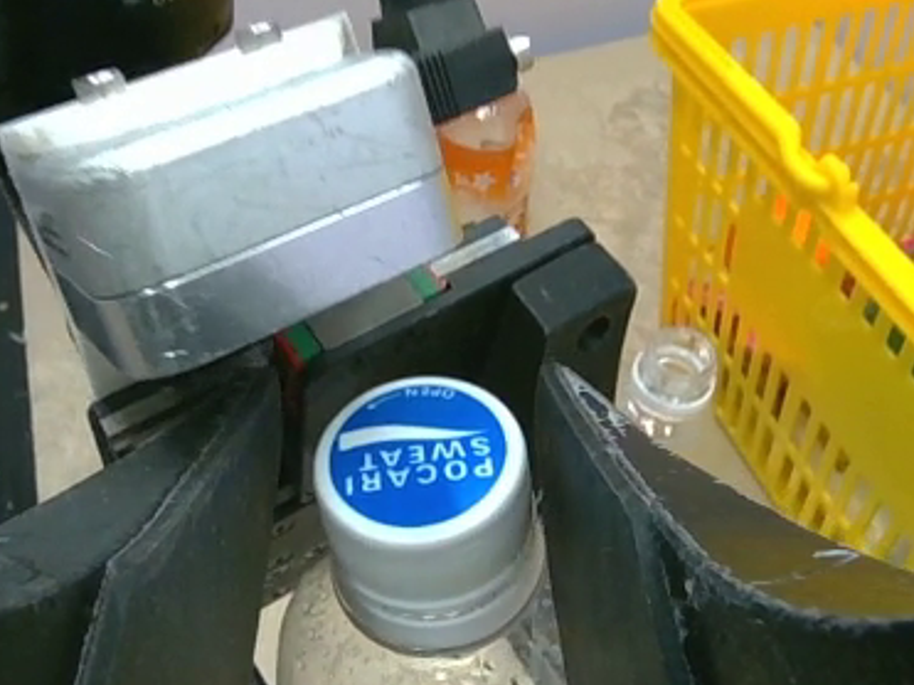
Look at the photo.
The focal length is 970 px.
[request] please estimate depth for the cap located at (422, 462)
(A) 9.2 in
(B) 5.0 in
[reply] B
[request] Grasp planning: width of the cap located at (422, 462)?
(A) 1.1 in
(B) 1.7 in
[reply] A
